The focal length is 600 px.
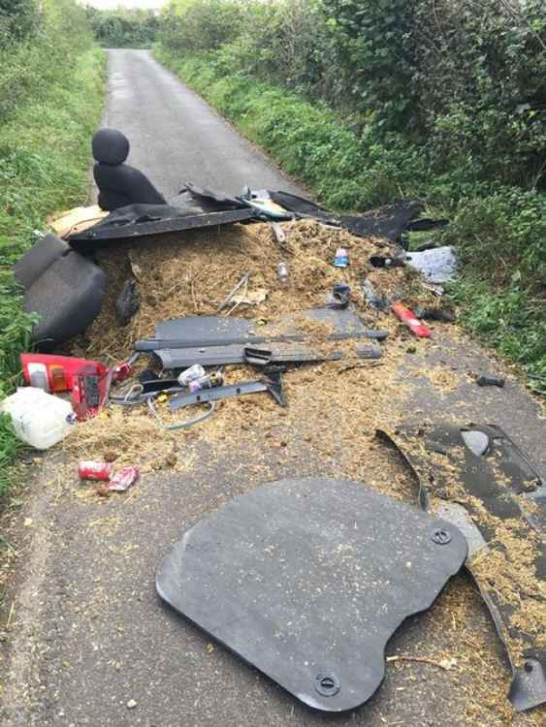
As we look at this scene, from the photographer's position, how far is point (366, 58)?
8078 mm

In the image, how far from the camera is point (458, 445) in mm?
3654

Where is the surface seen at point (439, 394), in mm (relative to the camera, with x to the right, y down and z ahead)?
(1203, 226, 4324)

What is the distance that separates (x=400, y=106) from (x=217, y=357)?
534 centimetres

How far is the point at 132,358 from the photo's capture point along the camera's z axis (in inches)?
182

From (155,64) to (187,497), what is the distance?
102 ft

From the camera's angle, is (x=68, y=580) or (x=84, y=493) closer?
(x=68, y=580)

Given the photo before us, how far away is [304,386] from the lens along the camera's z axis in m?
4.33

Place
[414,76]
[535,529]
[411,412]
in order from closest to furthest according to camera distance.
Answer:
[535,529] → [411,412] → [414,76]

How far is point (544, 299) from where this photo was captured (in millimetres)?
5133

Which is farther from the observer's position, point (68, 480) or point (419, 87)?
point (419, 87)

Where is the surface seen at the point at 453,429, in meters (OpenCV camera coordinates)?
(1.15, 0.42, 3.82)

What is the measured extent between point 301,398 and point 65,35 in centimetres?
2311

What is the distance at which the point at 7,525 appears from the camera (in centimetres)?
313

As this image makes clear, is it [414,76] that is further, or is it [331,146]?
[331,146]

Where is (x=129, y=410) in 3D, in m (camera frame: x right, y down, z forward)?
(-0.98, 0.32, 4.12)

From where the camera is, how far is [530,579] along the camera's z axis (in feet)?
8.98

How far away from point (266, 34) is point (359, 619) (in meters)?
15.9

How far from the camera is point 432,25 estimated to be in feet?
24.1

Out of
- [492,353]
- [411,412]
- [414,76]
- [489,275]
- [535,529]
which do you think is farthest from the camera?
[414,76]

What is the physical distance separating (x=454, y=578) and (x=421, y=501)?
0.49 metres

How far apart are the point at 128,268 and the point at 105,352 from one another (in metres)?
0.84

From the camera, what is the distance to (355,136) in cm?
934
